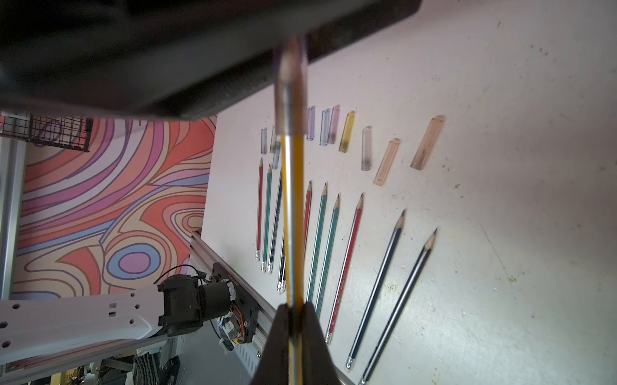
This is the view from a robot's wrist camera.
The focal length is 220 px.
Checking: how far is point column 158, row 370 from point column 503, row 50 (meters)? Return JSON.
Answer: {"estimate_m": 1.094}
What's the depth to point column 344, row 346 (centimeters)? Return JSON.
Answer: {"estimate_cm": 26.0}
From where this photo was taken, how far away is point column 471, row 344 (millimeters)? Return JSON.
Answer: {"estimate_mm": 178}
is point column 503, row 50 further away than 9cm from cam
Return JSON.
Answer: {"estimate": true}
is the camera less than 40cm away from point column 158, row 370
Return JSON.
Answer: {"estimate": false}
